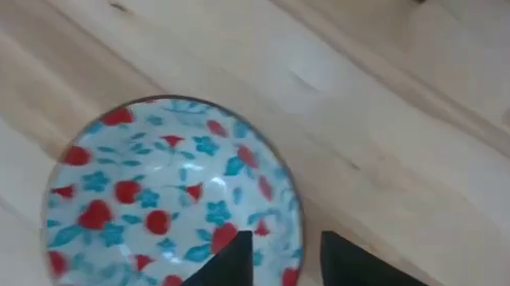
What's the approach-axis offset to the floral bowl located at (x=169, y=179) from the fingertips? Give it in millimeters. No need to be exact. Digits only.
82
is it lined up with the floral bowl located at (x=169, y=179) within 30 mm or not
No
